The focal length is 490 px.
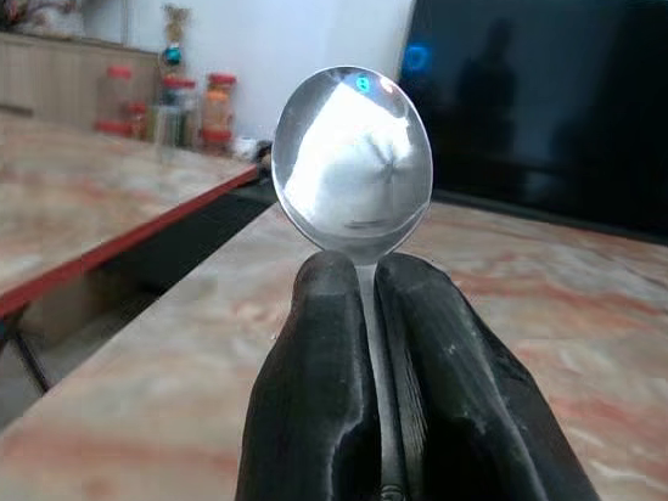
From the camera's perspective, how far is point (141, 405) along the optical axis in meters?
0.310

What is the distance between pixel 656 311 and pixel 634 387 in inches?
8.94

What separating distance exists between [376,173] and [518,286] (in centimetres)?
53.1

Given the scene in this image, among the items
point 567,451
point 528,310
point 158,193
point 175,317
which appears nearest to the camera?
point 567,451

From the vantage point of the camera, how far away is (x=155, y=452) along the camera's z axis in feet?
0.912

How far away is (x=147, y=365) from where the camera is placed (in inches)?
13.72

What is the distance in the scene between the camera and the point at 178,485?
10.24 inches

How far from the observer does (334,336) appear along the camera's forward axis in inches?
2.64

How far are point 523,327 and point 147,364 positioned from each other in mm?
358

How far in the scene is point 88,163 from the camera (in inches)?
32.73

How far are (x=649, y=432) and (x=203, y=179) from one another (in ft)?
2.381

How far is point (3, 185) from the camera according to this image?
61.1 cm

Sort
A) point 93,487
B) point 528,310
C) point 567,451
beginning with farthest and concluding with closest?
point 528,310, point 93,487, point 567,451

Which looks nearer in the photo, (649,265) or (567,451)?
(567,451)

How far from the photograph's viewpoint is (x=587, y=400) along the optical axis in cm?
39.8

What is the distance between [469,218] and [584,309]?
1.163 ft

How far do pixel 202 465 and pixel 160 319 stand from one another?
165 millimetres

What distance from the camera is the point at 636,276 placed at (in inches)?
28.85

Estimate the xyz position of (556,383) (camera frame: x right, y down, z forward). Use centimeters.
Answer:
(18.3, 11.0, 41.5)

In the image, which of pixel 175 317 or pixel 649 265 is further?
pixel 649 265

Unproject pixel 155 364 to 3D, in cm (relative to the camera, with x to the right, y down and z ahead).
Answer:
(-12.9, 8.2, 35.1)

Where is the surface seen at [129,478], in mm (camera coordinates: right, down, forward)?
(-109, 121, 259)

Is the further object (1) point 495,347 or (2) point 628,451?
(2) point 628,451
